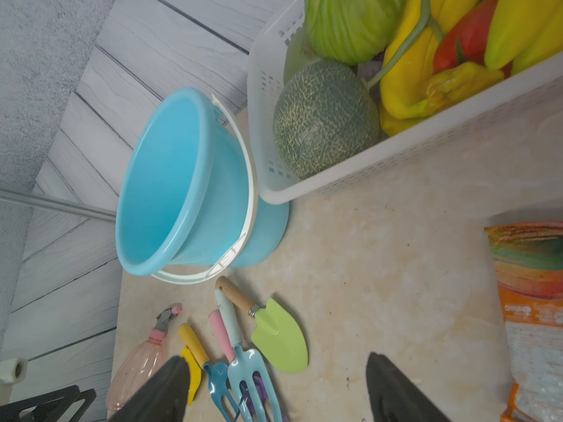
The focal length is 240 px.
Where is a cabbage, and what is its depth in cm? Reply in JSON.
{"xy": [349, 27], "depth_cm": 21.0}
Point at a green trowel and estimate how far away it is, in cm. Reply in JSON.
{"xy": [277, 336], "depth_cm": 33.8}
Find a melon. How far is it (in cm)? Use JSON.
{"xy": [326, 115], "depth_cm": 22.1}
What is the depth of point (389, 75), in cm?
24.0
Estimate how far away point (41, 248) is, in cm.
68.3
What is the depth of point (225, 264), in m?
0.29
